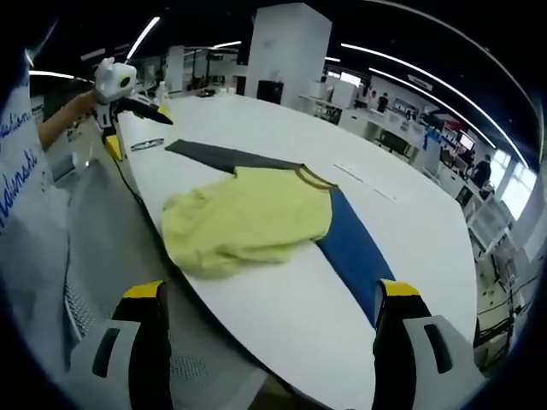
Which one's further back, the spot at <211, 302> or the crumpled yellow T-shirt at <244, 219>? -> crumpled yellow T-shirt at <244, 219>
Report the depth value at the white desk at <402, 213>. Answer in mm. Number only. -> 455
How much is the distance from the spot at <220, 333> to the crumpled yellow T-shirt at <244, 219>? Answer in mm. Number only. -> 209
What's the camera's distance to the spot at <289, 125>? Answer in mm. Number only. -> 891
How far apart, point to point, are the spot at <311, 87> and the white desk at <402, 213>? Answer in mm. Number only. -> 2572
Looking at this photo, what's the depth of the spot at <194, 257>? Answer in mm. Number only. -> 251
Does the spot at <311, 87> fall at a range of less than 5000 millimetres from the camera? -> Yes
